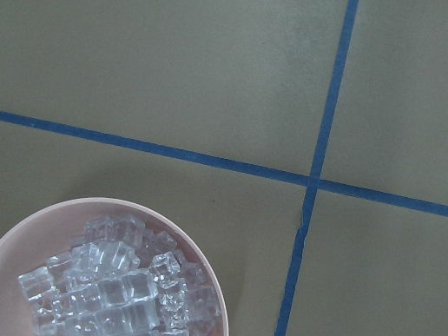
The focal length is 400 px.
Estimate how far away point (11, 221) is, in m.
0.406
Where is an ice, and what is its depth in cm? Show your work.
Pixel: (36, 281)
Edge pixels: (31, 270), (41, 294)
Apparent size = √((41 − 31)² + (294 − 270)²) = 26 px
Physical size ≈ 2.2 cm
Distance from the camera = focal length × physical size / apparent size = 400 × 2.2 / 26 = 33.8 cm
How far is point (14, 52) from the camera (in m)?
0.422
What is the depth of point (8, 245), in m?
0.309
